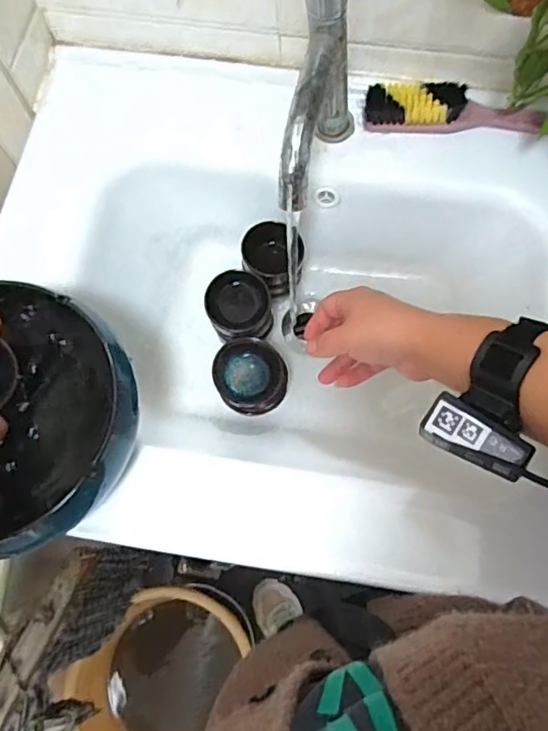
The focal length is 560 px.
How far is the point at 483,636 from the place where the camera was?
0.768 ft

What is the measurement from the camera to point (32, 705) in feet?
2.26

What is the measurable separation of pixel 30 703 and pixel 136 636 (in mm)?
775

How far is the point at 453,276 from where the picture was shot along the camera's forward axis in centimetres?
59.3

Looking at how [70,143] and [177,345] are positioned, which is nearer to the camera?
[70,143]

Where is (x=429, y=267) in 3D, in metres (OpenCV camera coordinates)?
(0.169, -0.107, 0.602)

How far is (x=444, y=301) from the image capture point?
0.61 metres

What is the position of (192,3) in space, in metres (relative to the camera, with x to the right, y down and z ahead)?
(-0.075, -0.336, 0.518)

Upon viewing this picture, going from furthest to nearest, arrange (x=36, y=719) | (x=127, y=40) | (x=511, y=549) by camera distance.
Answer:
(x=36, y=719) > (x=127, y=40) > (x=511, y=549)

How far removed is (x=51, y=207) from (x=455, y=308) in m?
0.42

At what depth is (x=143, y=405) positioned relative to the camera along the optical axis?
0.58 meters

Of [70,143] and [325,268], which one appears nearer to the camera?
[70,143]

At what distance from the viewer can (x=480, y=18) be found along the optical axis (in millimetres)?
474

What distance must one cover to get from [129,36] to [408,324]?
1.362 feet

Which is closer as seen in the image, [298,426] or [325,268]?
[298,426]

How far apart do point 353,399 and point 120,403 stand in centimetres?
25.4

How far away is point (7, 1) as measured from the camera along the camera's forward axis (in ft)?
1.68

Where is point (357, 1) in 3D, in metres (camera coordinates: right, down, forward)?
(0.073, -0.317, 0.481)

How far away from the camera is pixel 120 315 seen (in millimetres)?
576

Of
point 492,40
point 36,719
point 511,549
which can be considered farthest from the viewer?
point 36,719

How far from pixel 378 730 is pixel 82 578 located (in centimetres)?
65.6

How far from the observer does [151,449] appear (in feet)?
1.54

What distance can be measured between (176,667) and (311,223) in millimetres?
1188
